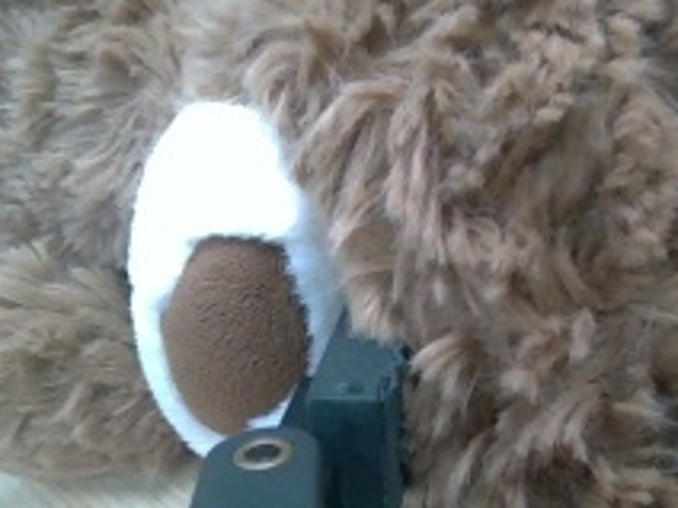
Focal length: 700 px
- Is the camera more than 5 centimetres away from the muzzle located at <225, 301>?
- Yes.
- Is the camera more than 20 centimetres away from the spot at <1, 410>?
- No.
- Is the camera more than 5.9 centimetres away from the spot at <631, 30>?
- Yes.
- Is the camera more than 20 centimetres away from the spot at <241, 384>?
- No.
